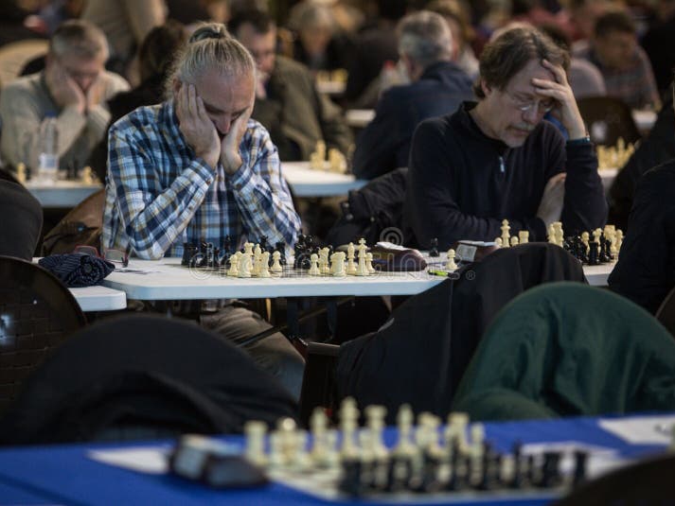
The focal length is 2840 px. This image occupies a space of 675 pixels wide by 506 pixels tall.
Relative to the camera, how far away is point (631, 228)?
8056 millimetres

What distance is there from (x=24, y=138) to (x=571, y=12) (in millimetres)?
13882

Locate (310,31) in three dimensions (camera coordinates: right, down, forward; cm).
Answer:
(-23, -188, 2411)

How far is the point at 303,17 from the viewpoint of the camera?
80.1ft

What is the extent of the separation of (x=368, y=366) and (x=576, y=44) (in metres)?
15.9

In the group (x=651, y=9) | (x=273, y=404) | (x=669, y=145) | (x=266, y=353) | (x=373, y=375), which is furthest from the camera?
(x=651, y=9)

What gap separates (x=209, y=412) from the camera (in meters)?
4.99

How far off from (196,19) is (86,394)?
14.9m

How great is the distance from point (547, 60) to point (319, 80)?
14991 millimetres

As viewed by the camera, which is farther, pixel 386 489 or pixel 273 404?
pixel 273 404

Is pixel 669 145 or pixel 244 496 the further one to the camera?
pixel 669 145

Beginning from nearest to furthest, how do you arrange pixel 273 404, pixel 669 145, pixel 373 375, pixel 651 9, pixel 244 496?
1. pixel 244 496
2. pixel 273 404
3. pixel 373 375
4. pixel 669 145
5. pixel 651 9

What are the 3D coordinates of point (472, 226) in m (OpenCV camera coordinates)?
(0.45, -0.09, 9.33)

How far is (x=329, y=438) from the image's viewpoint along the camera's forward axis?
4590 millimetres

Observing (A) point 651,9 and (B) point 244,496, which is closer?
(B) point 244,496

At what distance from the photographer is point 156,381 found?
4.91m

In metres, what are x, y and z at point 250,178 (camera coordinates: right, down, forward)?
(-0.27, -0.23, 8.80)

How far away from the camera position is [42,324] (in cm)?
691

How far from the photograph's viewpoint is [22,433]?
492 cm

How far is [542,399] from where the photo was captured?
19.0ft

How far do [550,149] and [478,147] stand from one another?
0.33 meters

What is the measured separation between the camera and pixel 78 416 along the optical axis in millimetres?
4921

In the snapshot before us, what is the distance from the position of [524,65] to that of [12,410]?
461 cm
